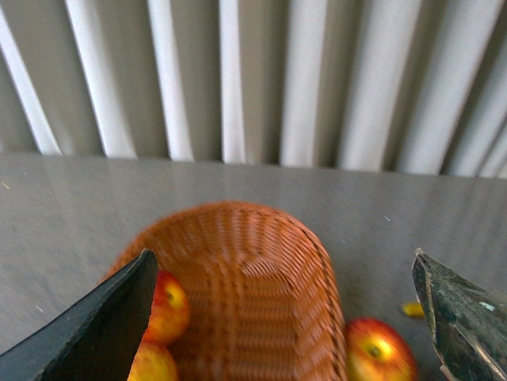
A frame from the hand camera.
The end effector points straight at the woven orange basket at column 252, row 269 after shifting 1 centimetre to the left and 22 centimetres down.
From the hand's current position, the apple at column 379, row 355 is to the right.
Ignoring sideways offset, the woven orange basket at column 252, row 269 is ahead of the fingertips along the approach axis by 23 centimetres.
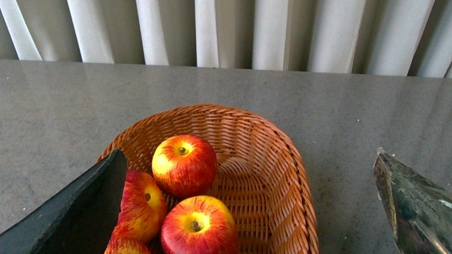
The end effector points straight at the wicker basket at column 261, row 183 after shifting 4 centimetres to the right and 22 centimetres down.
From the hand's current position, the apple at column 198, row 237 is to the left.
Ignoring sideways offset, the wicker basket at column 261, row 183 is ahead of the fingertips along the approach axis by 20 centimetres.
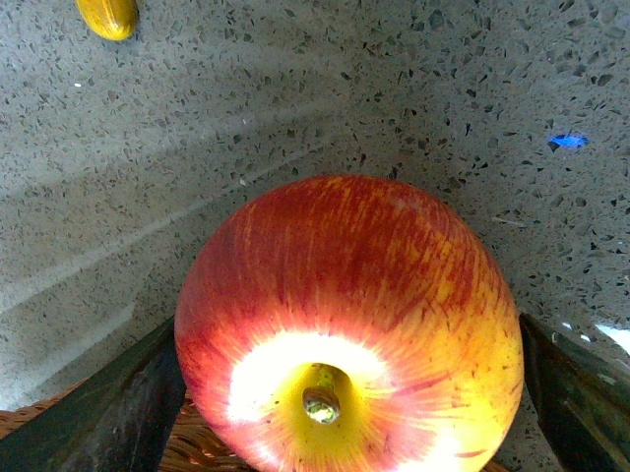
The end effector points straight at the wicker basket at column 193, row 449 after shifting 4 centimetres to the left and 3 centimetres down.
